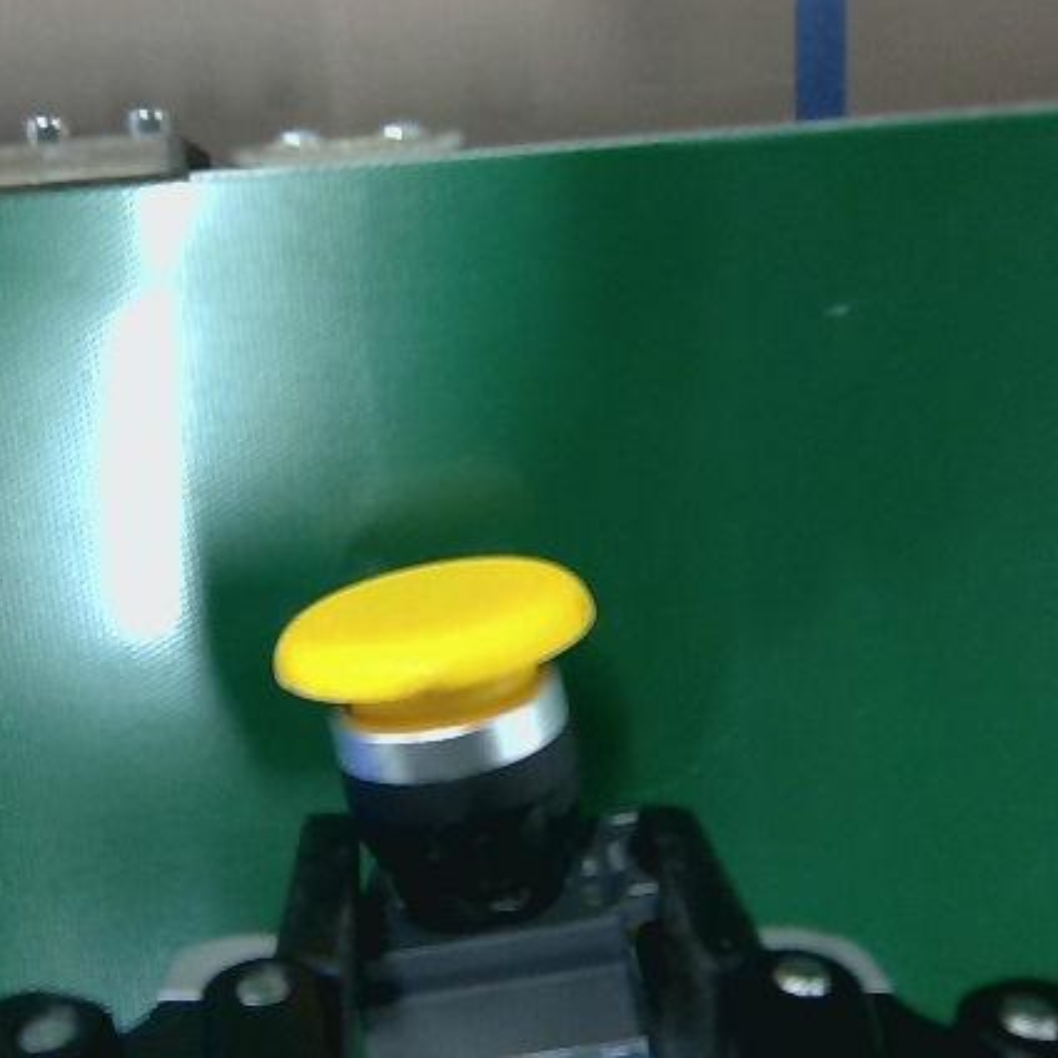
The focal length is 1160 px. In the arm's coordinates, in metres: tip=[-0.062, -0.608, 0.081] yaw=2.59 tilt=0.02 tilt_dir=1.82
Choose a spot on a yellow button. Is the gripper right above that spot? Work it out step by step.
Yellow button: pixel (437, 645)
Where the gripper would land: (515, 878)
Gap right in the image ~ -0.010 m
Gap up in the image ~ 0.037 m
Image right, in the arm's axes = (cos(yaw), sin(yaw)) = (cos(2.59), sin(2.59)) = (-0.852, 0.524)
Image up, in the arm's axes = (-sin(yaw), cos(yaw)) = (-0.524, -0.852)
Move = gap right * image right + gap up * image up = -0.010 * (-0.852, 0.524) + 0.037 * (-0.524, -0.852) = (-0.011, -0.037) m
New position = tip + move = (-0.062, -0.608) + (-0.011, -0.037) = (-0.073, -0.645) m
Length of the move = sqrt((-0.011)**2 + (-0.037)**2) = 0.039 m
Lined up (within 0.02 m)? 0.039 >= 0.02, so no
